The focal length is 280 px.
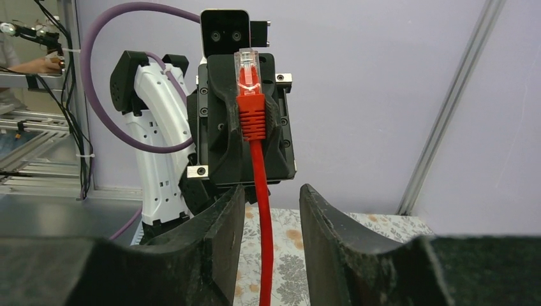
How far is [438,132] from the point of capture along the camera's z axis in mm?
862

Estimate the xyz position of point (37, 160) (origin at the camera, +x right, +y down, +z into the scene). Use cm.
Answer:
(-73.6, 1.5, 85.1)

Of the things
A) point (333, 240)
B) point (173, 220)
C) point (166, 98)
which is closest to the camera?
point (333, 240)

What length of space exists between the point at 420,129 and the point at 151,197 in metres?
0.80

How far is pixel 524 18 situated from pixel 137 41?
927 millimetres

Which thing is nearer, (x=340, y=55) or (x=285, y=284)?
(x=285, y=284)

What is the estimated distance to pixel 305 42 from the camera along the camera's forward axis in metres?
0.70

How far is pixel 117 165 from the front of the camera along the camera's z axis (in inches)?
29.98

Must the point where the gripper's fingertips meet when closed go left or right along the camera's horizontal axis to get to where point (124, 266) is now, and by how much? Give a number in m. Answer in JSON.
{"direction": "left", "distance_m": 0.020}

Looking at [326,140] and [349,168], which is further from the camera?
[349,168]

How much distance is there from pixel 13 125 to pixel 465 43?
5.041 ft

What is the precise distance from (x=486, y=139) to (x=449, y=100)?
164mm

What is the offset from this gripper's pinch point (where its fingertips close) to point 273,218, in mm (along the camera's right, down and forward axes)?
(1, 162, 646)

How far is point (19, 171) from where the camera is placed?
78.5cm

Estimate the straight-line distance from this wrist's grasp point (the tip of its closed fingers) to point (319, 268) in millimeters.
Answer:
68

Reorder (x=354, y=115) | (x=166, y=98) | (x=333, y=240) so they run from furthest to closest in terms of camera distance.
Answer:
(x=354, y=115)
(x=166, y=98)
(x=333, y=240)

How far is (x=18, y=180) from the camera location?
74.9 cm

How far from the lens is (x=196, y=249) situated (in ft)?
0.21

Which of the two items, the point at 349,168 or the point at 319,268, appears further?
the point at 349,168

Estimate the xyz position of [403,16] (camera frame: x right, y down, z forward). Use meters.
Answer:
(0.339, -0.365, 0.711)

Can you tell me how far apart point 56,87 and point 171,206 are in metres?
0.44

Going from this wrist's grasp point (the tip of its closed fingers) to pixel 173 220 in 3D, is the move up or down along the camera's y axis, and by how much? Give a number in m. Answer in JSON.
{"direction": "down", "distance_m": 0.095}

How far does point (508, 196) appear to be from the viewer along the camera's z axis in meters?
0.66

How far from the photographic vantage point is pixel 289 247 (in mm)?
699

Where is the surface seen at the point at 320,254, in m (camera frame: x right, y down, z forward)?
(0.014, 0.030, 0.083)

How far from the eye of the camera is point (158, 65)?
406 mm
